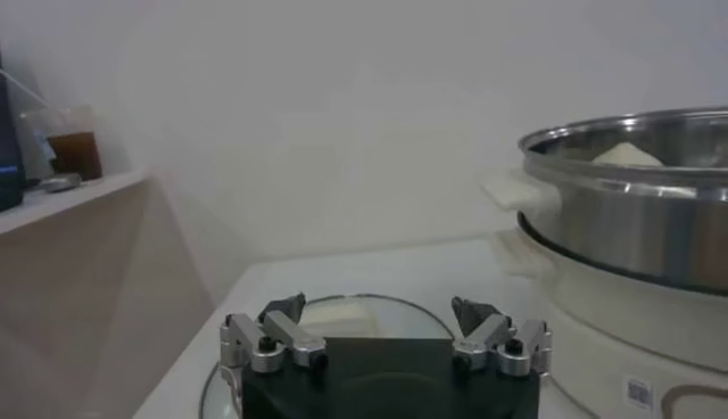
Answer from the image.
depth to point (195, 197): 0.709 m
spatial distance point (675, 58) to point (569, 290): 0.555 m
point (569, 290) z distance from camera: 0.290 m
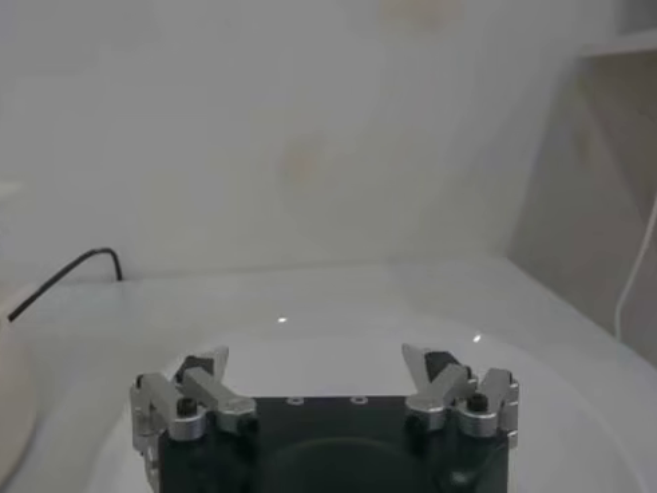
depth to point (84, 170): 0.537 m
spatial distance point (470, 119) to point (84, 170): 0.490 m
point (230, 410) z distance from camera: 0.140 m
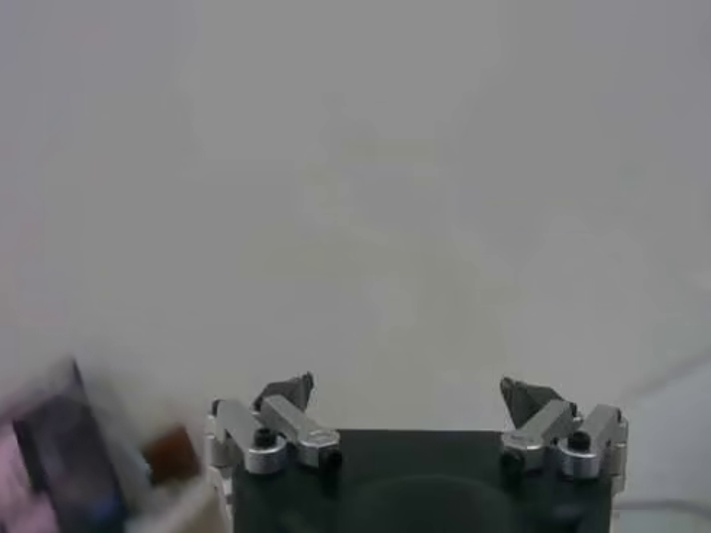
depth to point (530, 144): 0.592 m
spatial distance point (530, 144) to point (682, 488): 0.408 m
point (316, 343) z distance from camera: 0.684 m
